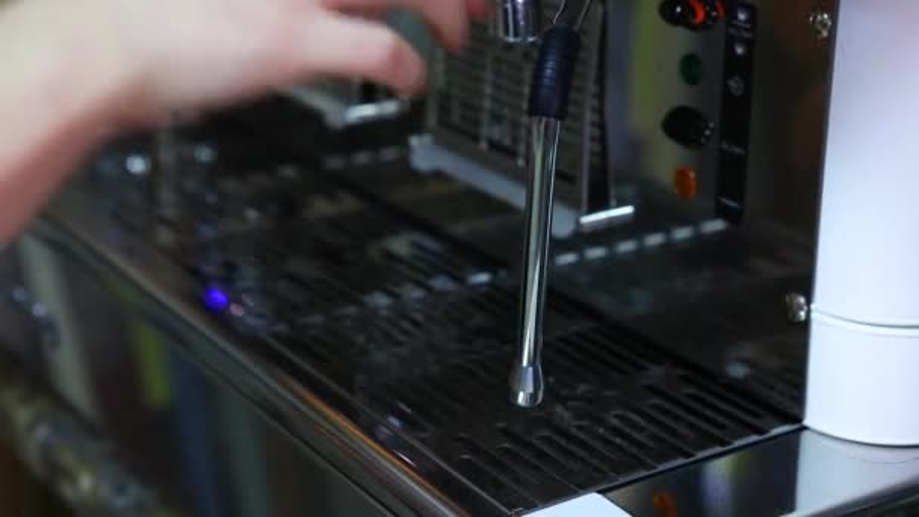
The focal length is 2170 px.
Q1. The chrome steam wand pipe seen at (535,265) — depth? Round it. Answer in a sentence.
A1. The distance between the lens and the chrome steam wand pipe seen at (535,265) is 98 cm.

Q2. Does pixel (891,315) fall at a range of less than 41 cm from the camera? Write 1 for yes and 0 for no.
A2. 0

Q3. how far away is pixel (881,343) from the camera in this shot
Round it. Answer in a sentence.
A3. The estimated depth of pixel (881,343) from the camera is 97 cm.

